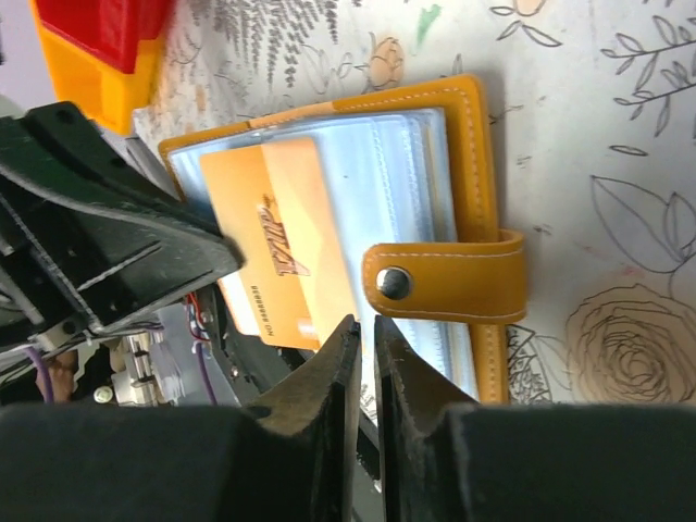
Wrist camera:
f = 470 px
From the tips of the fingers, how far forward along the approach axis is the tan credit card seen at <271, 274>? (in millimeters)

~35 mm

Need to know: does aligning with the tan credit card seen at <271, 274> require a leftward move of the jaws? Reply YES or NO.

YES

